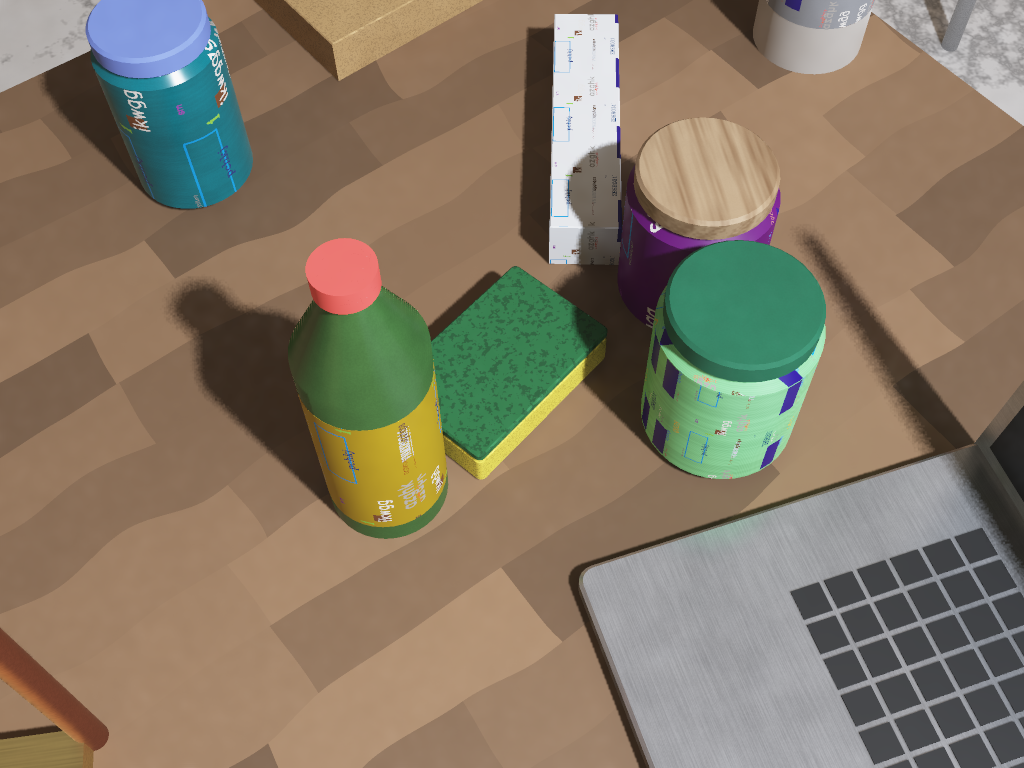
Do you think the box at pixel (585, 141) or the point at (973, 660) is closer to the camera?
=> point at (973, 660)
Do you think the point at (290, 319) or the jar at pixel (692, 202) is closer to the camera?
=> jar at pixel (692, 202)
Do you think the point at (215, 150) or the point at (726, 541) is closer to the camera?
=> point at (726, 541)
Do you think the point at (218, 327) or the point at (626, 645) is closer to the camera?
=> point at (626, 645)
